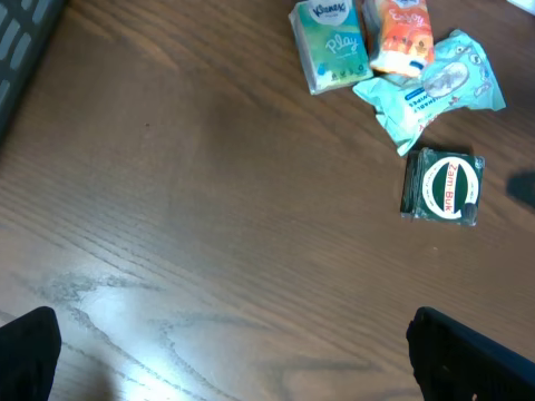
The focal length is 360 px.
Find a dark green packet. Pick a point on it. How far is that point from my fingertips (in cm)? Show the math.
Where the fingertips would meet: pixel (227, 329), depth ≈ 9.5 cm
Dark green packet: pixel (445, 173), depth ≈ 32.3 cm
Ahead = object depth - fingertip depth = 32.3 - 9.5 = 22.8 cm
Right of the fingertips ≈ 19.3 cm
Down from the fingertips ≈ -5.9 cm
Total distance = √(ahead² + right² + down²) = √(22.8² + 19.3² + (-5.9)²) = 30.4 cm
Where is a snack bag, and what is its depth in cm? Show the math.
Pixel: (398, 22)
Edge pixels: (371, 40), (431, 36)
Apparent size = √((431 - 371)² + (40 - 36)²) = 60 px
Real size ≈ 4.8 cm
Depth = focal length · real size / apparent size = 360 · 4.8 / 60 = 28.8 cm
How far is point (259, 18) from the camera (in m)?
0.323
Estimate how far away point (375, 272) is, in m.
0.343
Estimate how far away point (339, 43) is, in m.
0.300
